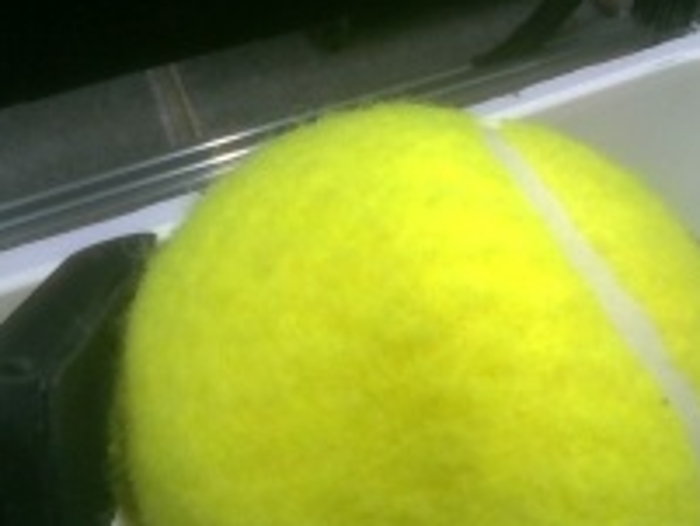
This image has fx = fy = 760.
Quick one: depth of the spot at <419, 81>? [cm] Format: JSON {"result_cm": 133}
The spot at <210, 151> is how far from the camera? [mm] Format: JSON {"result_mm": 1201}
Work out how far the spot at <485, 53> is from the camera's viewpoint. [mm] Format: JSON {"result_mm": 1383}
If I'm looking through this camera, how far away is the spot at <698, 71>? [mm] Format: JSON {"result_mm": 150}
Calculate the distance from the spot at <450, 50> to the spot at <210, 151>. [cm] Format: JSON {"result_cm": 50}
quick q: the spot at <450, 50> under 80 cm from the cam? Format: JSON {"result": false}
